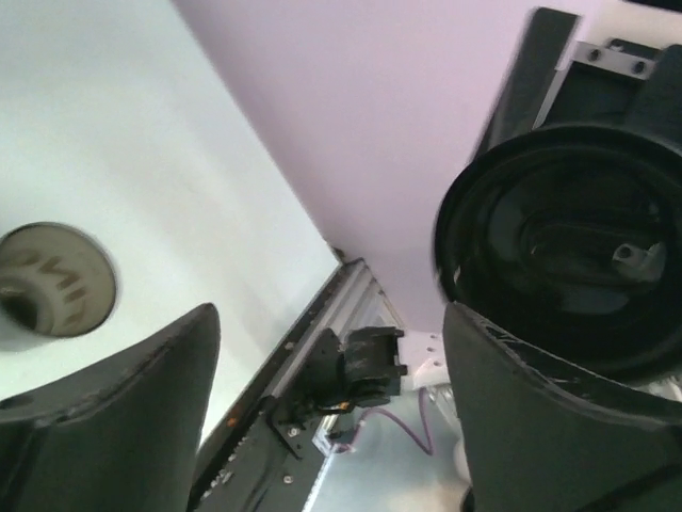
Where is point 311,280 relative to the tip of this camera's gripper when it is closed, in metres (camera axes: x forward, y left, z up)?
(0.585, 0.044, -0.020)

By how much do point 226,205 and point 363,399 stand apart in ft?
1.054

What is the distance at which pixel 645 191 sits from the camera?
0.441 ft

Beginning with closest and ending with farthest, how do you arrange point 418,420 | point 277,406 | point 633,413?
1. point 633,413
2. point 277,406
3. point 418,420

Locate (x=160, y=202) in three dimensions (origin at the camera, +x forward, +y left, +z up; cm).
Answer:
(54.8, 21.8, 6.5)

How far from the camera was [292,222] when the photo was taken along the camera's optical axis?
0.755 metres

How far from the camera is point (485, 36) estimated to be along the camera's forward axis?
0.658 m

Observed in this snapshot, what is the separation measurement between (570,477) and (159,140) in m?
0.612

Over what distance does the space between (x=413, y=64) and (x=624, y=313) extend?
63.9cm

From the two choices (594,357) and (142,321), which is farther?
(142,321)

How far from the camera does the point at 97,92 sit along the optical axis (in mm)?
536

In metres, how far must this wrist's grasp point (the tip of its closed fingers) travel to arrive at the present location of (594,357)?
0.091

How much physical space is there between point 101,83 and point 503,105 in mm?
518

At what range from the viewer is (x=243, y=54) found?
79.1 cm

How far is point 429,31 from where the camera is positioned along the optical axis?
679 millimetres

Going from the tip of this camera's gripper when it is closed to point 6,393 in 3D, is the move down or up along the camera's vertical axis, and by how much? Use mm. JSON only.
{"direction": "down", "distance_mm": 89}

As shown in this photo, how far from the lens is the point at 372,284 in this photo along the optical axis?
879 millimetres

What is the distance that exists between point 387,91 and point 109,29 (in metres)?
0.406

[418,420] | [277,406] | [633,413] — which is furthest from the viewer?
[418,420]

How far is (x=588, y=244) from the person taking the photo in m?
0.150

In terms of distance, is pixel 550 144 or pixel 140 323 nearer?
pixel 550 144

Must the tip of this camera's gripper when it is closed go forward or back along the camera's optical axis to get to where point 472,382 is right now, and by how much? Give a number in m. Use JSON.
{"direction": "back", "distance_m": 0.033}

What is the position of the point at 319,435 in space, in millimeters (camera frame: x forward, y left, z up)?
(601, 29, -237)

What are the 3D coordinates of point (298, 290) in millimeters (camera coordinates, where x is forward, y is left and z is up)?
(699, 65, -53)

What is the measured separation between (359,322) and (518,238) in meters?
0.644

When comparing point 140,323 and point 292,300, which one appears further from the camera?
point 292,300

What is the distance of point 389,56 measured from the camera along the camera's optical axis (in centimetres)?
71.2
